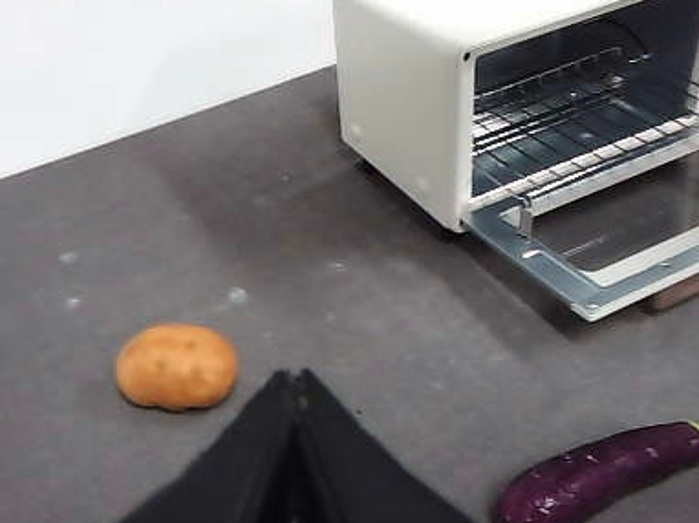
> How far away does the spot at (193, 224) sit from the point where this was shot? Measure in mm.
Approximately 812 mm
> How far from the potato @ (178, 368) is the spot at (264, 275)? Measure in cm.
Approximately 17.0 cm
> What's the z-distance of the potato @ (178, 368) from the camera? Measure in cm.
Approximately 59.4 cm
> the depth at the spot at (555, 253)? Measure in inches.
Approximately 26.6 in
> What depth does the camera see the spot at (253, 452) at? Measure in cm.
Approximately 10.0 cm
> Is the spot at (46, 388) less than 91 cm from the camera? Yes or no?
Yes
